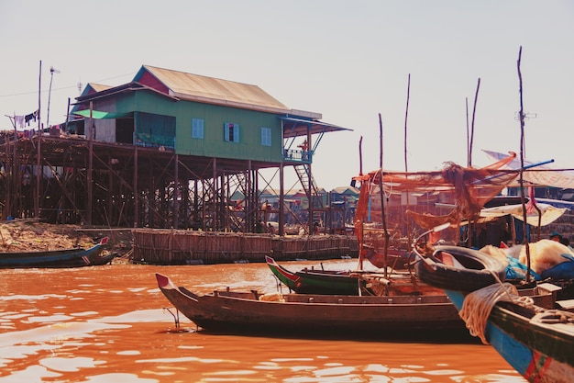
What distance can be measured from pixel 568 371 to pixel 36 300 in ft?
38.8

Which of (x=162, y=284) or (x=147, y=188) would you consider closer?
(x=162, y=284)

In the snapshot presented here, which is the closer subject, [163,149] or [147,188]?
[163,149]

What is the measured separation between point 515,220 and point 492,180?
10.4 metres

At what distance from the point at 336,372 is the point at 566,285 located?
6.47m

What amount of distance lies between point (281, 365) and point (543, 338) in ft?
12.7

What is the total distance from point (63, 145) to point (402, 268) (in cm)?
1600

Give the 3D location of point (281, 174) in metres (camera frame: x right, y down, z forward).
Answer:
(-0.27, -0.93, 32.88)

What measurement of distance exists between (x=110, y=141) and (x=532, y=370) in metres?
26.2

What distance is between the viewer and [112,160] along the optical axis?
2841 cm

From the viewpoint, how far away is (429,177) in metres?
11.6

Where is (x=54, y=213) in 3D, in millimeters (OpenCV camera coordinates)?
(-11259, 1066, 29938)

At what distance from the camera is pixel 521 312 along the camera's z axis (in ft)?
18.7

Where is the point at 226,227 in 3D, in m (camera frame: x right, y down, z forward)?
(-3.19, 1.87, 32.38)

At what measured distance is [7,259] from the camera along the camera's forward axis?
20.1m

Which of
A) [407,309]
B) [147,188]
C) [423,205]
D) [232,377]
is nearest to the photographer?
[232,377]

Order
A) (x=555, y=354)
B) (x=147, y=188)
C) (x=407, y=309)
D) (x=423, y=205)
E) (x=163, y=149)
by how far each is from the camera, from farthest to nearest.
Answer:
(x=147, y=188) > (x=163, y=149) > (x=423, y=205) > (x=407, y=309) > (x=555, y=354)

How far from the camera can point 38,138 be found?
24.5 meters

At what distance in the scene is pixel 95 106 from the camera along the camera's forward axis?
3106 centimetres

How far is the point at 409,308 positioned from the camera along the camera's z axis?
382 inches

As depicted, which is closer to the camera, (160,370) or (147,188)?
(160,370)

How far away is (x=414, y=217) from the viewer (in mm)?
14164

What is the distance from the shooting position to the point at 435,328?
9688 millimetres
